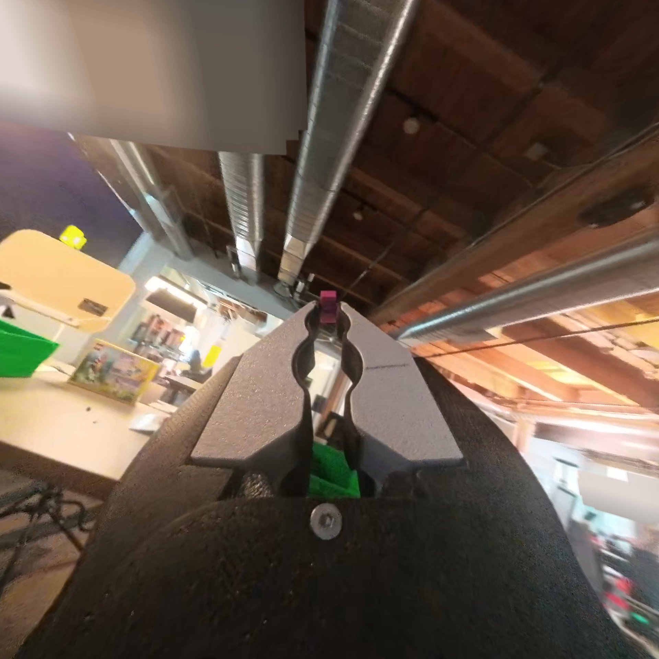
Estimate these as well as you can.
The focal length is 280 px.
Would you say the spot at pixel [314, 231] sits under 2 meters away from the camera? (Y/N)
N

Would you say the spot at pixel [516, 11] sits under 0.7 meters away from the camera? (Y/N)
N

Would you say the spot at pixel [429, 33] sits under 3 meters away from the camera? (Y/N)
Y

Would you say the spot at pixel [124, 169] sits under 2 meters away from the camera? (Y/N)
N

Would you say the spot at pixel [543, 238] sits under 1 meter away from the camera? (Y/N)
N

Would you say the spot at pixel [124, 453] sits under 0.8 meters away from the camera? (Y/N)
Y

